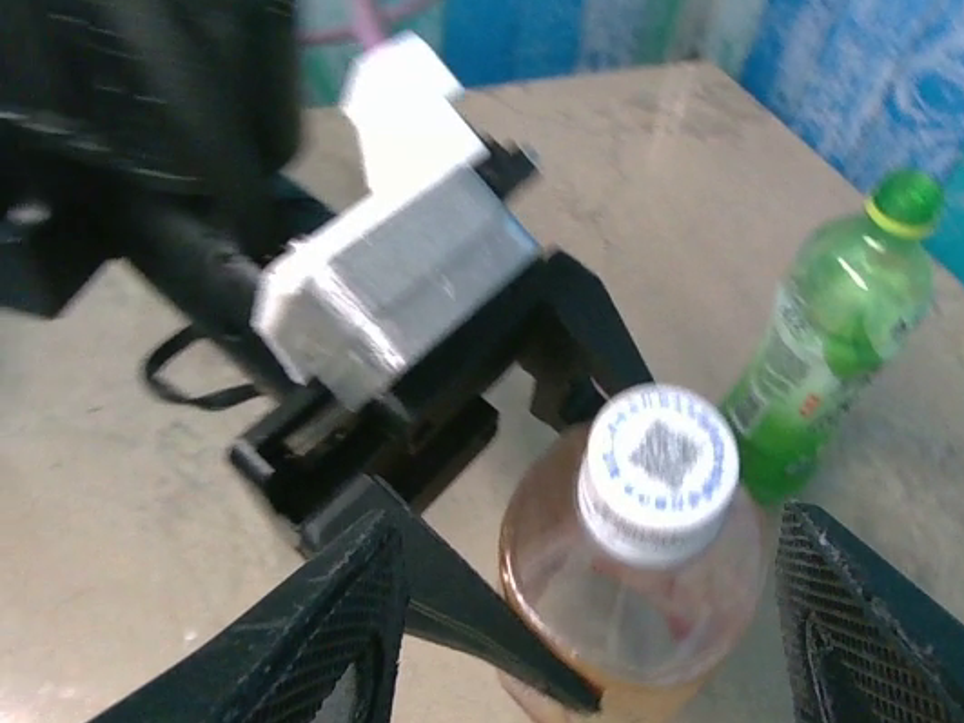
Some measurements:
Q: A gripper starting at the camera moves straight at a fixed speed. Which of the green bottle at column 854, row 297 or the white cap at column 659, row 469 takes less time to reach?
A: the white cap
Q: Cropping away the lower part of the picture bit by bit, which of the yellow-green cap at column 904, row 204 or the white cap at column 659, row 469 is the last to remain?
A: the yellow-green cap
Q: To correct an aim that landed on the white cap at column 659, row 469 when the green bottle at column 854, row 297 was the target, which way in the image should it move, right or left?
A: right
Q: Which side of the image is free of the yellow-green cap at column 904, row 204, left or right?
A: left
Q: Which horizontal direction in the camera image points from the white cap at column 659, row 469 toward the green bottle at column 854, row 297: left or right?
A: right
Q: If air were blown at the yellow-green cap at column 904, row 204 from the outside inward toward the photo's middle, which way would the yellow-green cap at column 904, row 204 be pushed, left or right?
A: left
